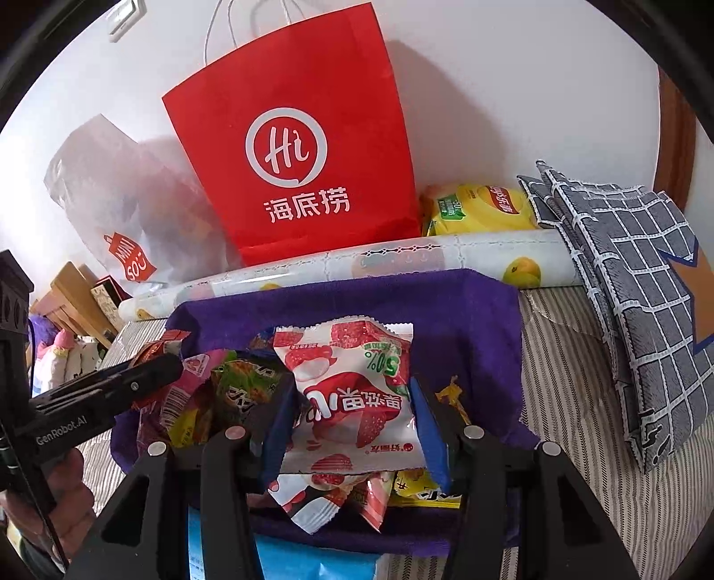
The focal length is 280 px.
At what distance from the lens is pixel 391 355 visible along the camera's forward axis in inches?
4.60

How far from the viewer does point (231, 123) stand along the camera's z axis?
0.658ft

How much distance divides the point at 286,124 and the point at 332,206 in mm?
96

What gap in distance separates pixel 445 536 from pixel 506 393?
0.300 ft

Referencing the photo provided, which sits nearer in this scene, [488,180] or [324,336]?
[324,336]

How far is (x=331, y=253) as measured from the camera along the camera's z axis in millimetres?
261

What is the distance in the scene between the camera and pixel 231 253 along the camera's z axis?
357 millimetres

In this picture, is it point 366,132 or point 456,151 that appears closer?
point 366,132

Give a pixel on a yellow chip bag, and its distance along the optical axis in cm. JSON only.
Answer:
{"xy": [477, 207], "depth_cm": 27.2}

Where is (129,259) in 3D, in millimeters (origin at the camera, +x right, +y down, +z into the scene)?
(-331, -75, 302)

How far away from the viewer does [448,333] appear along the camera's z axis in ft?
0.706

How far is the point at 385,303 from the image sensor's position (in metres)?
0.245

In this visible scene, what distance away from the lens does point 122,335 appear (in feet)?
1.188

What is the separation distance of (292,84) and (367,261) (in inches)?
7.00

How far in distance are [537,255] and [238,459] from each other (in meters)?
0.267

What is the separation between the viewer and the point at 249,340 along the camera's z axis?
0.268 m

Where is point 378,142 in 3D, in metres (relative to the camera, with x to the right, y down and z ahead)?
(0.022, -0.144, 0.204)

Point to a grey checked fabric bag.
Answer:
(633, 277)

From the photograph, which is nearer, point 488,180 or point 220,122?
point 220,122
